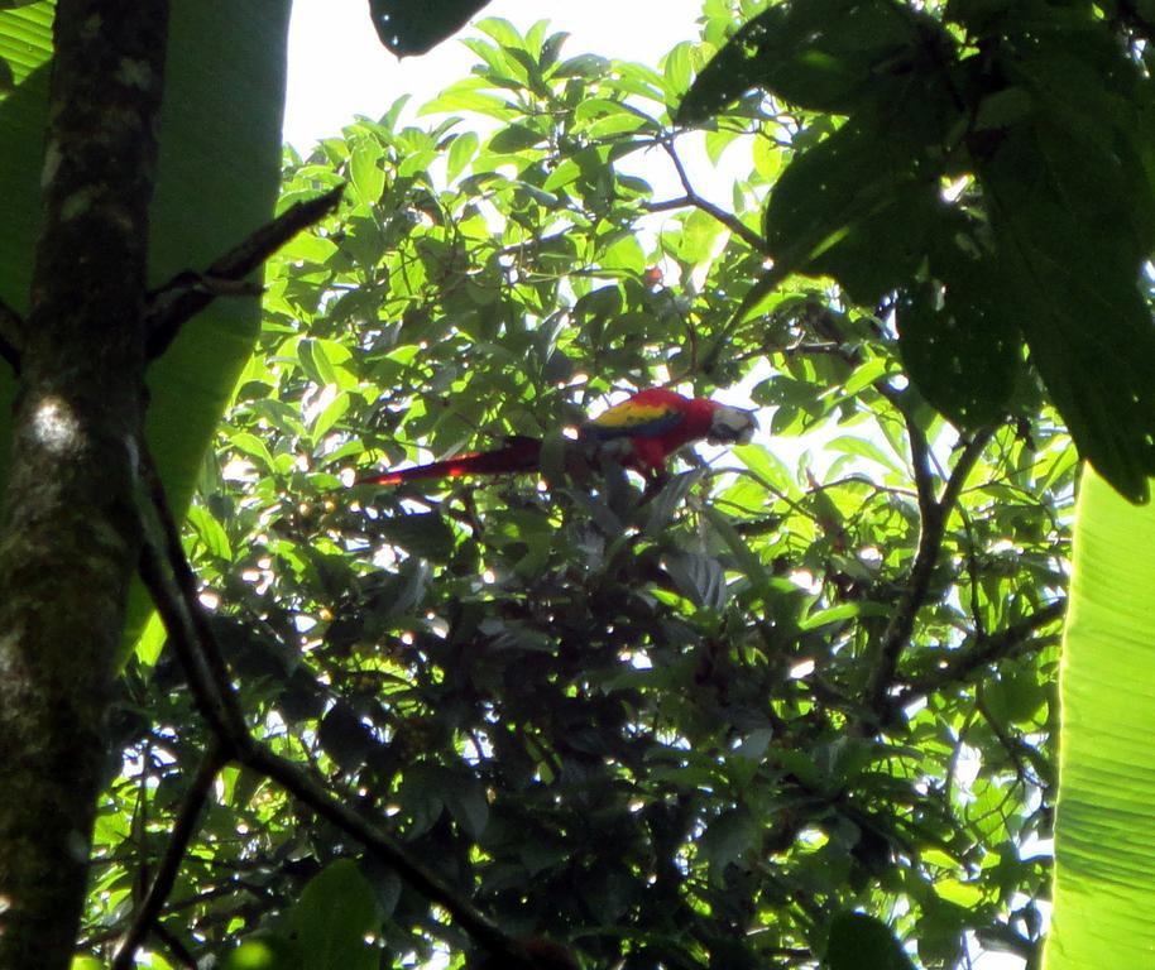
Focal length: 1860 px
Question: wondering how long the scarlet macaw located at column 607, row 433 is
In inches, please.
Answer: around 31.5in

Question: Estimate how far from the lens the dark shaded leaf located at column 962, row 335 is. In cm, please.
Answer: The depth is 175.1cm.

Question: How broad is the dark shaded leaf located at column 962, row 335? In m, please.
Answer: Around 0.113m, I'd say.

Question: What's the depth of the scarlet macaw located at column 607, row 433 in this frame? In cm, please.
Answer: Roughly 353.2cm.

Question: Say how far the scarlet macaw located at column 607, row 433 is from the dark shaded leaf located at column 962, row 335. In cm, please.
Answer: That's roughly 180.8cm.

